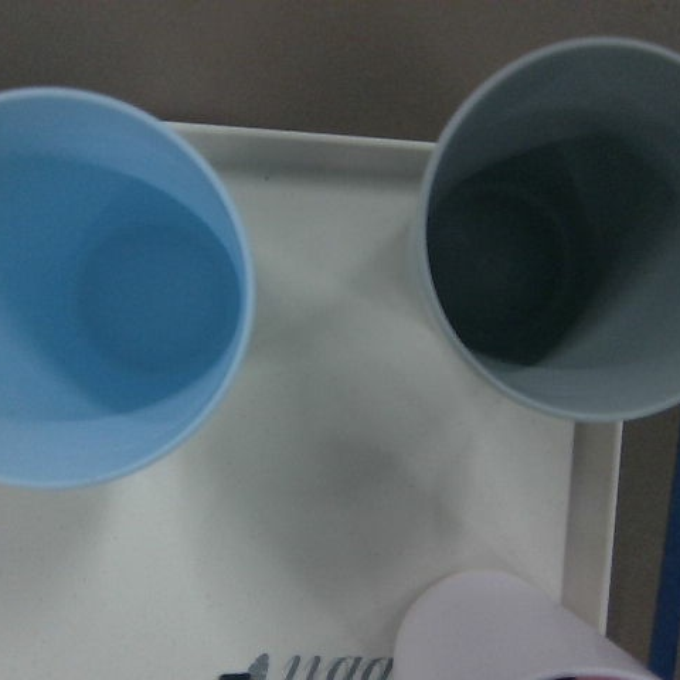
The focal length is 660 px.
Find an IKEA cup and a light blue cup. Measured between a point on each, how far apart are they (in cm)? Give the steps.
IKEA cup: pixel (601, 223), depth ≈ 19.3 cm
Light blue cup: pixel (75, 279), depth ≈ 20.0 cm
Gap across the image ≈ 15.8 cm
Depth gap = 20.0 - 19.3 = 0.7 cm
Total distance = √(gap across the image² + depth gap²) = √(15.8² + 0.7²) = 15.8 cm
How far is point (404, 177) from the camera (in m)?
0.212
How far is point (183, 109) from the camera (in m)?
0.209
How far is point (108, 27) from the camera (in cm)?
20.7
